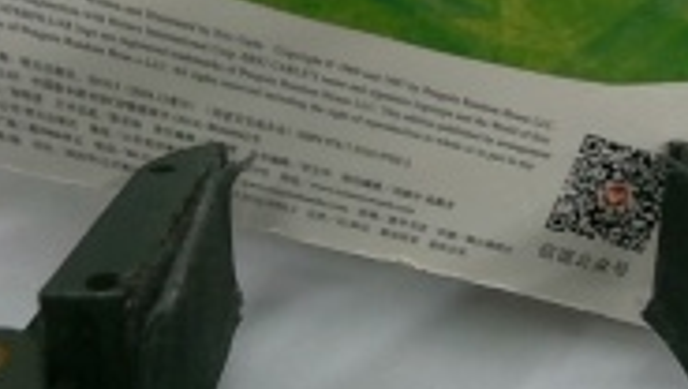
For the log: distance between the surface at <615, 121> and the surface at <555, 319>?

The surface at <615, 121> and the surface at <555, 319> sit about 4 centimetres from each other.

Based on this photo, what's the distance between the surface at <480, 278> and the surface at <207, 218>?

The distance from the surface at <480, 278> to the surface at <207, 218> is 4 centimetres.

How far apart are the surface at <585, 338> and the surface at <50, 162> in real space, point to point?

Taking depth into account, the surface at <585, 338> and the surface at <50, 162> are 8 centimetres apart.

